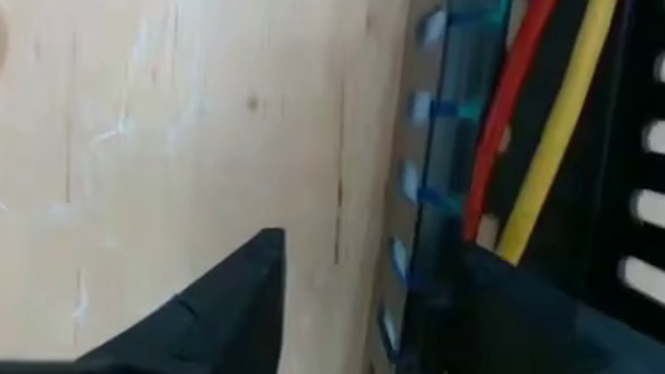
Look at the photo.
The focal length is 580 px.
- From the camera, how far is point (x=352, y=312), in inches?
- It's about 5.4 in away.
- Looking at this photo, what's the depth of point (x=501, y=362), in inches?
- Approximately 3.1 in.
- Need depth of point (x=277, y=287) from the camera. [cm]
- Around 9.1 cm.
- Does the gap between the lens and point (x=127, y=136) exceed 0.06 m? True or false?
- true
